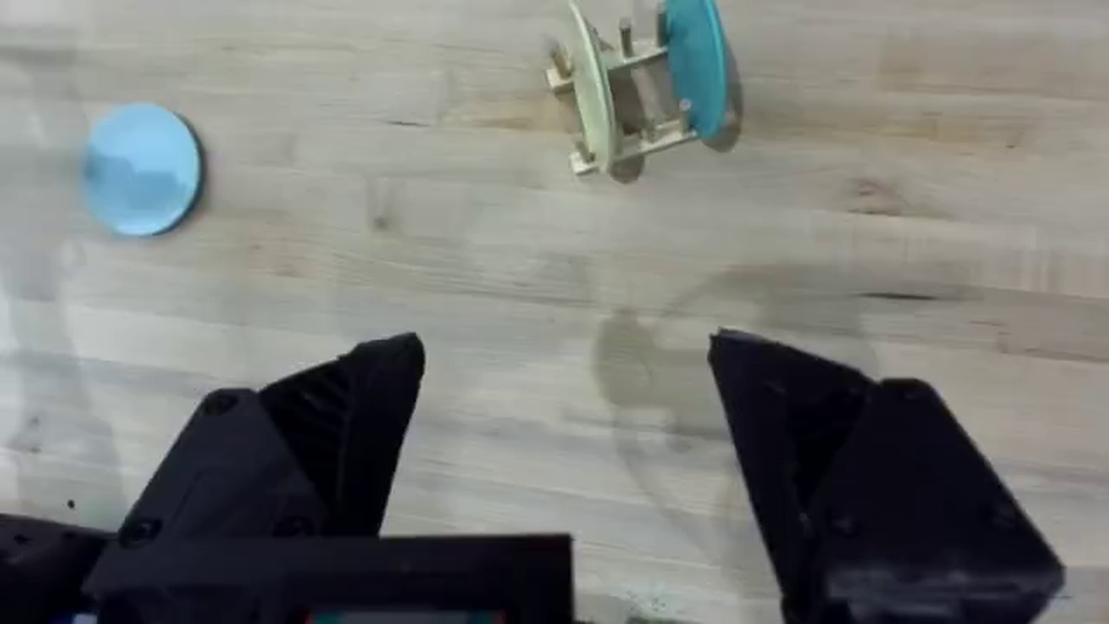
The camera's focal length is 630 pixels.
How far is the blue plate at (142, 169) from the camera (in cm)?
55.2
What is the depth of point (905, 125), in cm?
46.1
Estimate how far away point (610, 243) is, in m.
0.494
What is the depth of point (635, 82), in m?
0.491
